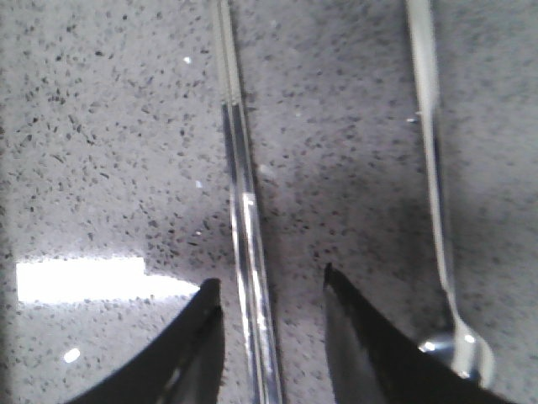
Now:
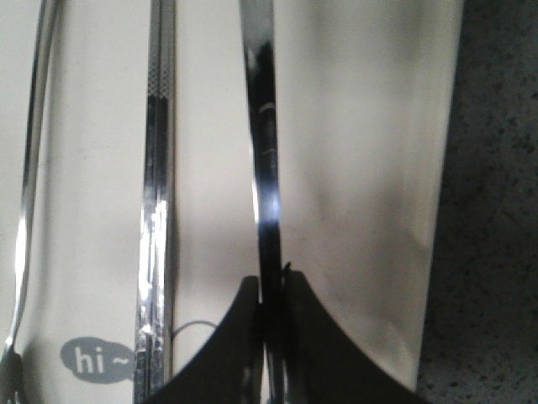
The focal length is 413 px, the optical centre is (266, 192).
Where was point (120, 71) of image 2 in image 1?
out of view
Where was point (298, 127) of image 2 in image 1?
out of view
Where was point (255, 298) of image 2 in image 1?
on the gripper
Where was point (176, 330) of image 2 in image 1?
out of view
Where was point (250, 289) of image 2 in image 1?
on the gripper
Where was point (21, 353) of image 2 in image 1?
out of view
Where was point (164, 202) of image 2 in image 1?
out of view
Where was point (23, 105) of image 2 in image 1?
out of view
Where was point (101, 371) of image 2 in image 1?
out of view
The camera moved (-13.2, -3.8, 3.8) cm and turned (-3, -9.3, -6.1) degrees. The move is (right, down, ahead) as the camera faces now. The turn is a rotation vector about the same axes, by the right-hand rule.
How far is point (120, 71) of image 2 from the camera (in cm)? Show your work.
In image 1: out of view, so can't triangulate
Depth ≈ 14.7 cm
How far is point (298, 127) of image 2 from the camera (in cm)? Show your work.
In image 1: out of view, so can't triangulate
Depth ≈ 14.0 cm
